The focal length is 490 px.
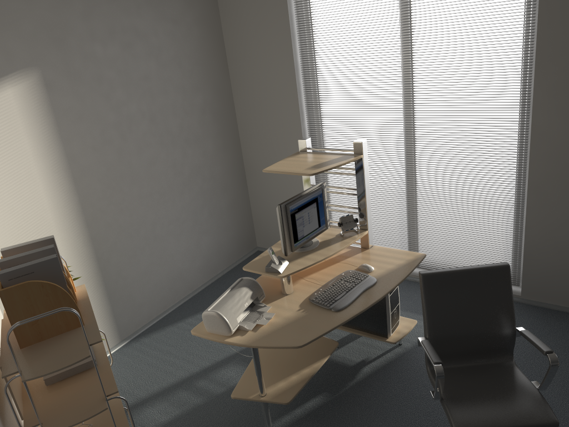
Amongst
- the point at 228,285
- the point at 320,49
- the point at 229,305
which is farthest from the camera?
the point at 228,285

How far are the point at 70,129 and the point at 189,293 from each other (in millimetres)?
1969

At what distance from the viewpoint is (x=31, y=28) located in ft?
11.0

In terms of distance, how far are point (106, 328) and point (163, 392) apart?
85 cm

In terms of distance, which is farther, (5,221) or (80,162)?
(80,162)

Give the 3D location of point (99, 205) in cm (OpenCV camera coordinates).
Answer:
(-147, -6, 393)

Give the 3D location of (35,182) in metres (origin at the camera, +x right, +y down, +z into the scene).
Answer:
(-1.76, -0.22, 3.49)

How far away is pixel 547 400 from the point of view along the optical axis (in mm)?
3115

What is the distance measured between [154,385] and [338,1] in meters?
3.40

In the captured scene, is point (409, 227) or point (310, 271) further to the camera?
point (409, 227)

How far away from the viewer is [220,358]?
392 cm

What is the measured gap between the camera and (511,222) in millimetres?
3998

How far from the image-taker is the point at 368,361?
144 inches

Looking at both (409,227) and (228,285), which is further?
(228,285)

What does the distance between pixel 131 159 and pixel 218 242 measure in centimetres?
139

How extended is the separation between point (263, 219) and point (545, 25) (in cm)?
323

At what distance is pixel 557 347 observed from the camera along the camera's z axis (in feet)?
11.6

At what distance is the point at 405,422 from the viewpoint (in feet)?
10.1

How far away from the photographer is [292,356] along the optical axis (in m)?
3.39

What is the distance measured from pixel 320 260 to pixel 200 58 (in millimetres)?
2426

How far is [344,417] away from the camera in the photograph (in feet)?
10.5

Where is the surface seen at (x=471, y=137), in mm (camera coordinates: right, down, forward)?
(1487, -603, 3918)

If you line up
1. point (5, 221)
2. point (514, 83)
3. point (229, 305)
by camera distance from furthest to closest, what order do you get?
point (514, 83), point (5, 221), point (229, 305)
